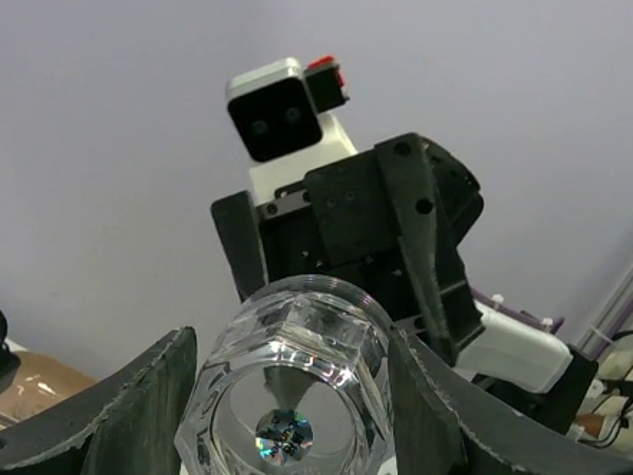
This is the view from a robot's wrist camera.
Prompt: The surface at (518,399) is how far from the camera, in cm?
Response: 52.8

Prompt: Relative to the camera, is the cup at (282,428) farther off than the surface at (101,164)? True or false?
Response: False

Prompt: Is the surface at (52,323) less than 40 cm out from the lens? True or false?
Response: False

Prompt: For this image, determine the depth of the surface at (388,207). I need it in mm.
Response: 264

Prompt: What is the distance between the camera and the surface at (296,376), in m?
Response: 0.130

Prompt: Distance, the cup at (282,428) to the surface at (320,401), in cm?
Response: 1.2

